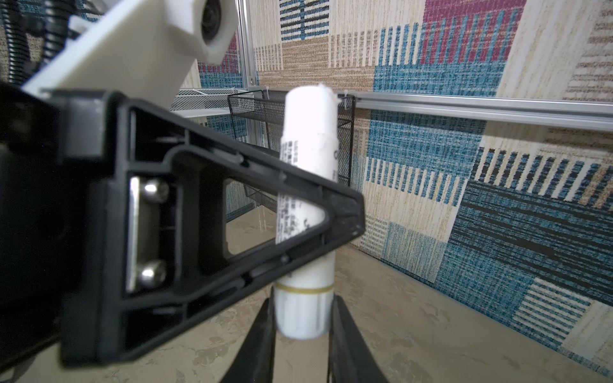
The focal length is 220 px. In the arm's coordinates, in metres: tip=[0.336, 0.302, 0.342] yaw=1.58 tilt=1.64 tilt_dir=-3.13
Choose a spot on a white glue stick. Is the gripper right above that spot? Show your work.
White glue stick: at (310, 132)
Where the gripper would land: (300, 312)
Error right in the image ~ 0.003 m
Error up in the image ~ 0.017 m
Image right, in the arm's axes = (cos(yaw), sin(yaw)) = (cos(1.58), sin(1.58)) = (-0.009, 1.000)
Image up, in the arm's axes = (-sin(yaw), cos(yaw)) = (-1.000, -0.009)
Move = error right * image right + error up * image up = 0.003 * (-0.009, 1.000) + 0.017 * (-1.000, -0.009) = (-0.017, 0.003) m
Goal = tip + move = (0.336, 0.302) + (-0.017, 0.003) = (0.319, 0.305) m
Length of the move = sqrt((-0.017)**2 + 0.003**2) = 0.017 m
Lined up (within 0.02 m)? 0.017 < 0.02, so yes
